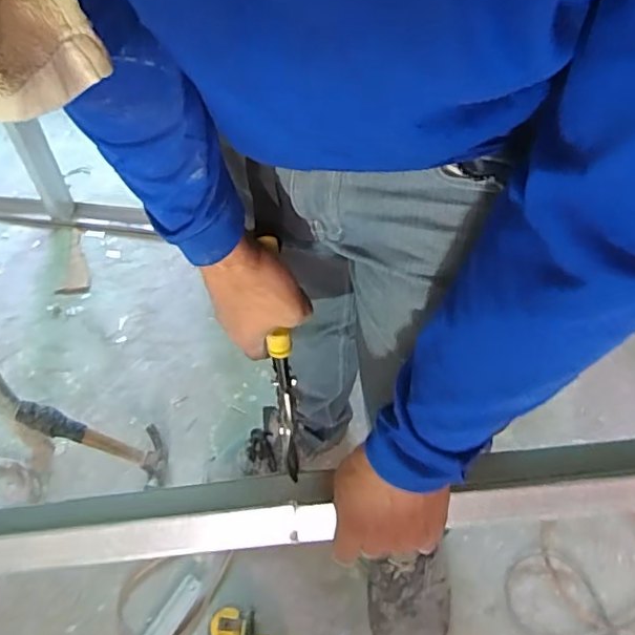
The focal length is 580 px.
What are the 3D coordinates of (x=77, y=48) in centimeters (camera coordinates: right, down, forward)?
(-9.1, -10.1, 21.8)

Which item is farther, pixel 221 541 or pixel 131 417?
pixel 131 417

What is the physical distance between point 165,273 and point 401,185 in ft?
3.502

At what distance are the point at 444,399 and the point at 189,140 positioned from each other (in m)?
0.234

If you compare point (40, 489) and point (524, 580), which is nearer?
point (524, 580)

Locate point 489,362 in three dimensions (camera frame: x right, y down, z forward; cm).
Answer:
(9.6, 2.5, 32.7)

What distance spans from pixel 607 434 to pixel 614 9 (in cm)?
107.0

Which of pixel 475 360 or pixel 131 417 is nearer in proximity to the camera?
pixel 475 360

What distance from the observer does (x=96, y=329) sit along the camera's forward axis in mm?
1318

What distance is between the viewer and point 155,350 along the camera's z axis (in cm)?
126.4

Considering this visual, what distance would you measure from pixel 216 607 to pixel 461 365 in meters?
0.795

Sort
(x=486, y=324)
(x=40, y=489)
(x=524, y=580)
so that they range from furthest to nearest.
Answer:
(x=40, y=489) → (x=524, y=580) → (x=486, y=324)

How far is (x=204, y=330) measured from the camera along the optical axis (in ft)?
4.177

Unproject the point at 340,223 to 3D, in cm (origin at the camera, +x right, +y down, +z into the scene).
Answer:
(1.8, -7.2, 44.5)

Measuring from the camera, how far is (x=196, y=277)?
1.351 m

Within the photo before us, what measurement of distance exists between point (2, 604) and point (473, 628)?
776mm

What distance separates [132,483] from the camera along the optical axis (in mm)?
1084

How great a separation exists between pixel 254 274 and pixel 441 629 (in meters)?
0.710

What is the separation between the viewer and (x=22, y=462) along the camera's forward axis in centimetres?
111.1

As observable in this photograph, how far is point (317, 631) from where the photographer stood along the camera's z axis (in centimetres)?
94.5

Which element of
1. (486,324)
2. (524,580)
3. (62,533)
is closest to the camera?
(486,324)

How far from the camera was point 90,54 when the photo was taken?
22.1 centimetres

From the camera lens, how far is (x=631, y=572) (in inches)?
38.07
